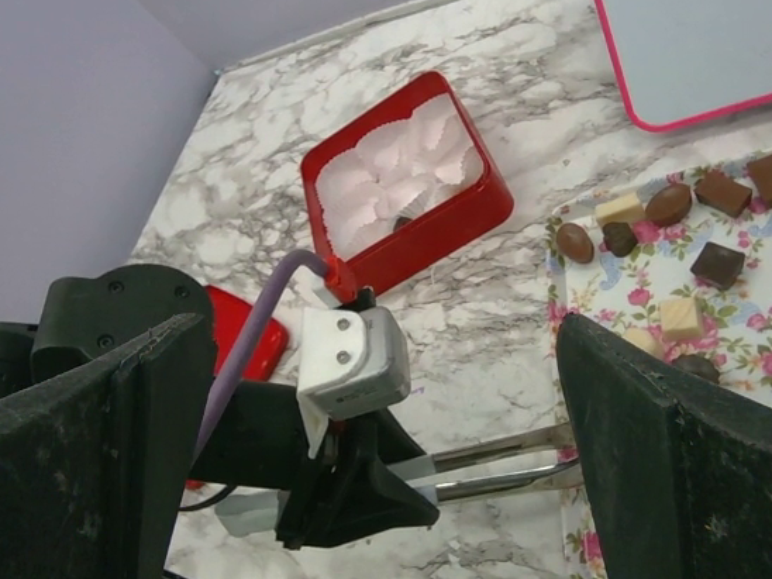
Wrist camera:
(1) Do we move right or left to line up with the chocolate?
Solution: Right
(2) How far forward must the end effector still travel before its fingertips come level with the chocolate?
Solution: Approximately 17.9 cm
